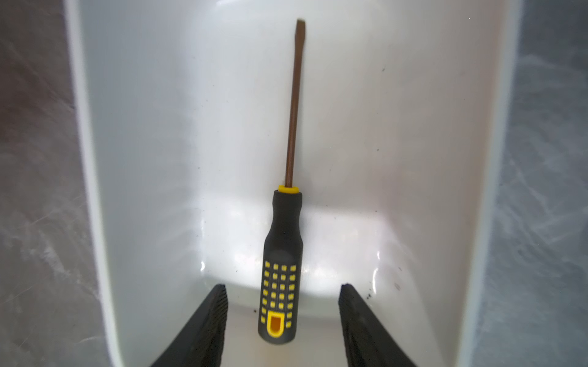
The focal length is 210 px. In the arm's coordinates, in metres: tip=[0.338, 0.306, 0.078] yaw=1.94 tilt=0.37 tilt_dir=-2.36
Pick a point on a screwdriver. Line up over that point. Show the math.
Screwdriver: at (282, 246)
Where the gripper would land: (295, 257)
Error right in the picture ≈ -0.007 m
Error up in the picture ≈ 0.006 m
Picture right, in the arm's axes = (cos(yaw), sin(yaw)) = (cos(1.94), sin(1.94)) = (-0.361, 0.933)
Picture up, in the arm's axes = (-sin(yaw), cos(yaw)) = (-0.933, -0.361)
Move = error right × picture right + error up × picture up = -0.007 × (-0.361, 0.933) + 0.006 × (-0.933, -0.361) = (-0.003, -0.009) m
New position = tip + move = (0.338, 0.306) + (-0.003, -0.009) = (0.335, 0.297) m
Length of the move = √((-0.003)² + (-0.009)²) = 0.009 m
Already lined up (within 0.02 m)? 0.009 < 0.02, so yes
